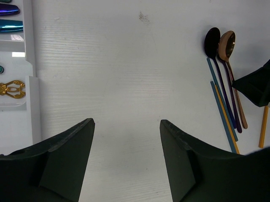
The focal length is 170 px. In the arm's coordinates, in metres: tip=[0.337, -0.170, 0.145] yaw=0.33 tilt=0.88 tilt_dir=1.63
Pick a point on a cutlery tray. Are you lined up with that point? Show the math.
Cutlery tray: at (33, 105)
Spot straight below the gripper: (106, 110)
Offset right in the image ≈ -0.099 m
Offset up in the image ≈ 0.011 m
Image right, in the arm's axes = (cos(yaw), sin(yaw)) = (cos(0.33), sin(0.33)) = (0.946, 0.324)
Image up, in the arm's axes = (-sin(yaw), cos(yaw)) = (-0.324, 0.946)
Move = offset right · image right + offset up · image up = -0.099 · (0.946, 0.324) + 0.011 · (-0.324, 0.946) = (-0.097, -0.022) m
Goal = tip + move = (0.337, -0.170) + (-0.097, -0.022) = (0.240, -0.192) m
Distance to move = √((-0.097)² + (-0.022)²) = 0.099 m
Lined up (within 0.02 m)? 0.099 ≥ 0.02, so no
